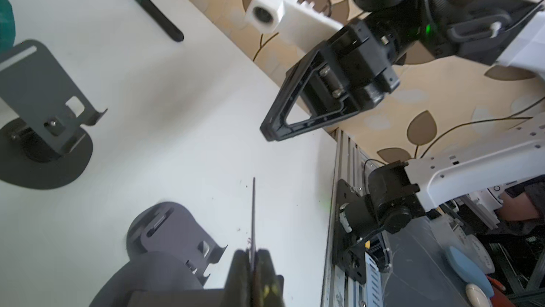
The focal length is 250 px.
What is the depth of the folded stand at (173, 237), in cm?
27.9
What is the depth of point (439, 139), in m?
0.67
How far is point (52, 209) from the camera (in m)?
0.24
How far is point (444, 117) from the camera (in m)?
0.64
